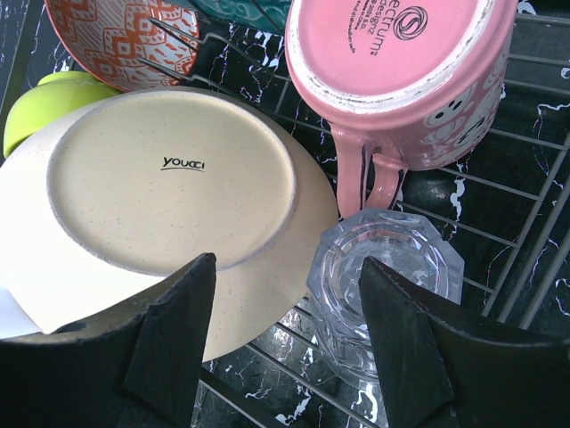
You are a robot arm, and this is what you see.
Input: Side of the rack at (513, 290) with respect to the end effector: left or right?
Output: Right.
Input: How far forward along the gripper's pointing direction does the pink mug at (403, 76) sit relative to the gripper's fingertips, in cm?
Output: 3.6 centimetres.
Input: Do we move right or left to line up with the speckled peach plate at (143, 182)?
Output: Left.
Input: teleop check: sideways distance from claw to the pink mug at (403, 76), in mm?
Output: 43 millimetres right.
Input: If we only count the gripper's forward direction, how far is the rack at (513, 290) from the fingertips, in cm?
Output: 2.5 centimetres.
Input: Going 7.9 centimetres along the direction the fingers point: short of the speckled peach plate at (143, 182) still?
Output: No.
